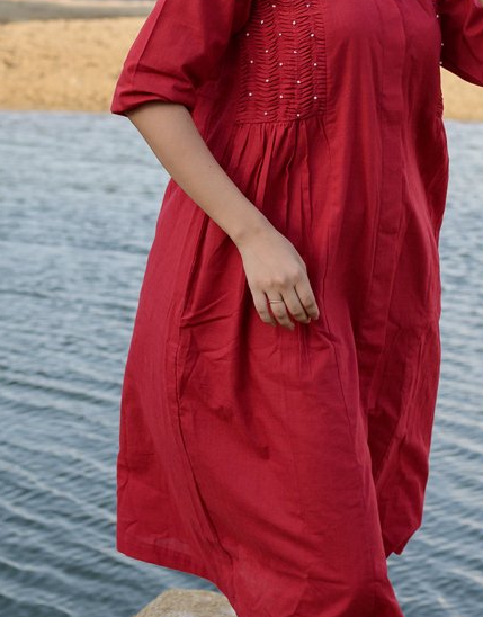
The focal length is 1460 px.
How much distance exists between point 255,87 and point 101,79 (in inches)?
605

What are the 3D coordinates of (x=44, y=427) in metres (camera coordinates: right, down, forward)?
(-0.71, 0.43, 5.26)

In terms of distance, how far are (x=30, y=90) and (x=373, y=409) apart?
47.5 feet

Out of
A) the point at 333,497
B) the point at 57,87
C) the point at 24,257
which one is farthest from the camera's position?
the point at 57,87

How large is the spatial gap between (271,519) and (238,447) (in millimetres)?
117

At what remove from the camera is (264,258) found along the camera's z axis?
2006 mm

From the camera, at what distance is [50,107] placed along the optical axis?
50.5ft

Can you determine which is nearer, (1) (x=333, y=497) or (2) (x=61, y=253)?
(1) (x=333, y=497)

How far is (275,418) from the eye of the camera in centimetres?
207

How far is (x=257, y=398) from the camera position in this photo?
2089 mm

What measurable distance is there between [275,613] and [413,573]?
7.17 feet

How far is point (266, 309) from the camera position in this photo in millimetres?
2031

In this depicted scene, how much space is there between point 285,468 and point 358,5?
661mm

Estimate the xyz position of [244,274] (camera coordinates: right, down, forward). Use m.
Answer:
(0.00, -0.05, 2.08)

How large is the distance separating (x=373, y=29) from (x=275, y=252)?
349mm

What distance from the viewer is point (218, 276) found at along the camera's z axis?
2.11m

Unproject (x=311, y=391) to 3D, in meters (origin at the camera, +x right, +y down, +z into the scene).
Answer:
(0.10, 0.12, 2.05)

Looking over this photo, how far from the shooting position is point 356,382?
83.8 inches

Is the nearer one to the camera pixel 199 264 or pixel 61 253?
pixel 199 264

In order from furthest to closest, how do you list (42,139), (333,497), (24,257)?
(42,139) → (24,257) → (333,497)

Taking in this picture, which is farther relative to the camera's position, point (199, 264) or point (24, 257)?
point (24, 257)

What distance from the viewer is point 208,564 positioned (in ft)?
7.30

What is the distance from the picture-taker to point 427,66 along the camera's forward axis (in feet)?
7.12
